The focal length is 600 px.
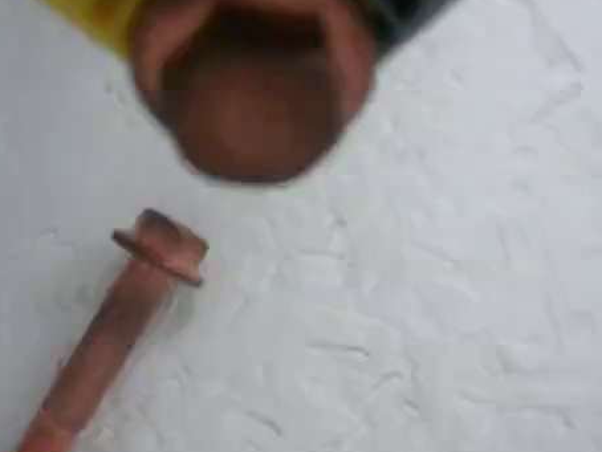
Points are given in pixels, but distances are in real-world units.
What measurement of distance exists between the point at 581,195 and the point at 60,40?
0.227 meters

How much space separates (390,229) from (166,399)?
0.120 metres

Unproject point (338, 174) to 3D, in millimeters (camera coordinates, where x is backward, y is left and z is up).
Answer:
(-253, -16, 22)

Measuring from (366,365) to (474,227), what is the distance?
0.074 metres

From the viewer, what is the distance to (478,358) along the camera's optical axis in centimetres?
26.1

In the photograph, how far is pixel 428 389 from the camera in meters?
0.261

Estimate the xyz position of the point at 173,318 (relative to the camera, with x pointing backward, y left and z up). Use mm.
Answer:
(-257, 55, -40)

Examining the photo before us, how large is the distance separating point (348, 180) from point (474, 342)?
0.283 ft

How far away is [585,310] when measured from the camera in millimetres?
261

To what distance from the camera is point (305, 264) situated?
0.838 feet

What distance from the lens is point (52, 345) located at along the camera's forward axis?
0.256 metres

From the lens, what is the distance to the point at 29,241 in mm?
252

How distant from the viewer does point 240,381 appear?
0.852 feet

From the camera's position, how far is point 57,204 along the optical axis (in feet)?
0.825
